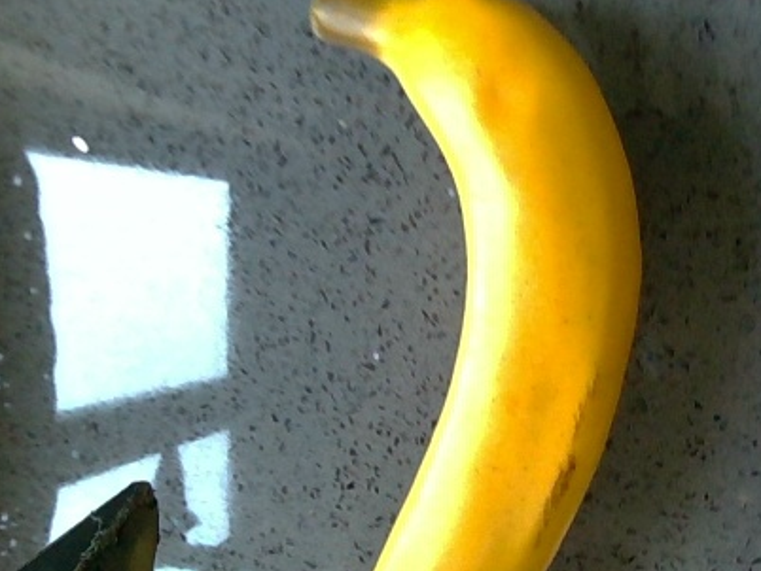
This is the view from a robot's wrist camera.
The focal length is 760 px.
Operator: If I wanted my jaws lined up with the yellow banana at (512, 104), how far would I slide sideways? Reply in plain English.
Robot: That's 14 mm right.
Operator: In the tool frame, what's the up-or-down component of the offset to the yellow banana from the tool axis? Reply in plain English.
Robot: Target offset 33 mm up.
